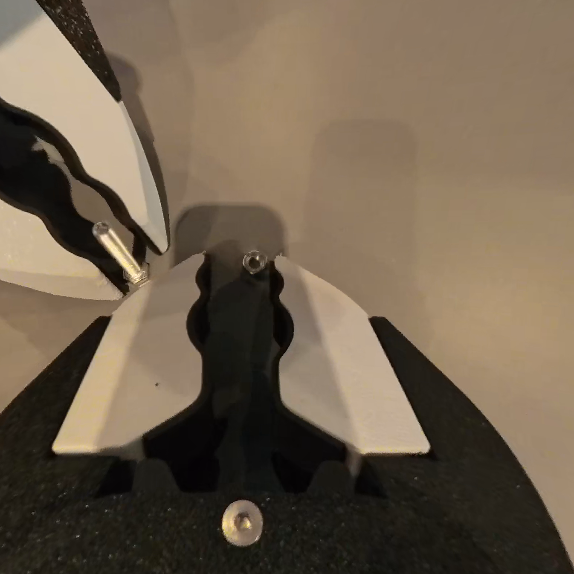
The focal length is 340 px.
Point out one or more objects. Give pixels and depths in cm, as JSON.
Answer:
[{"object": "nut", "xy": [253, 261], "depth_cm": 14.7}, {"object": "bolt", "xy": [119, 251], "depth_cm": 10.9}, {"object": "grey table", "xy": [409, 63], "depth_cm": 19.2}]

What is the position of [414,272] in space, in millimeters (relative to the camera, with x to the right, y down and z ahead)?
(54, -6, 159)

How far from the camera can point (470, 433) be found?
0.070 meters

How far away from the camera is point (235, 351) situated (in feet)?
0.448

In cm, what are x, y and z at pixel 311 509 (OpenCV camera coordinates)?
(0.3, 3.2, 5.1)

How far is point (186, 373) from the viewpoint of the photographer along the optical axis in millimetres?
74

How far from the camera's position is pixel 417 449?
66 mm

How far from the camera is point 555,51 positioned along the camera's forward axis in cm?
20.9

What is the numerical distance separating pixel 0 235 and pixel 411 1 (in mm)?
240

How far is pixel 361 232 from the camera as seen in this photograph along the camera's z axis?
0.526ft

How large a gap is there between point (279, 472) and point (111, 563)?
0.307 ft

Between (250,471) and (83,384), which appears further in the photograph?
(250,471)

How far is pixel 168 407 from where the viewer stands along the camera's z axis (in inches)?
2.62

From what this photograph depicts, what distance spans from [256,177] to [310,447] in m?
0.124

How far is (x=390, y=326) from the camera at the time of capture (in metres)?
0.095

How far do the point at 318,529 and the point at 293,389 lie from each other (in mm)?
28
